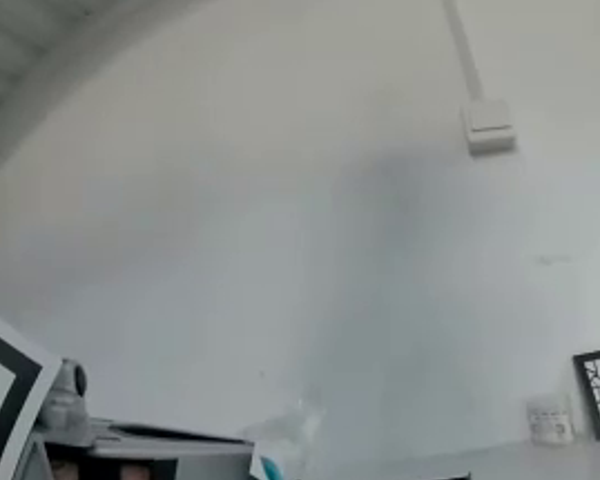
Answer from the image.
Checking pixel (407, 204) against pixel (197, 331), the one with less depth is pixel (407, 204).
Pixel (175, 387) sits 0.739 meters from the camera.
The distance separating pixel (184, 177) and pixel (175, 387) is roughly 0.461 meters.
The actual distance between pixel (137, 461) and pixel (132, 391) is close to 0.773 meters.
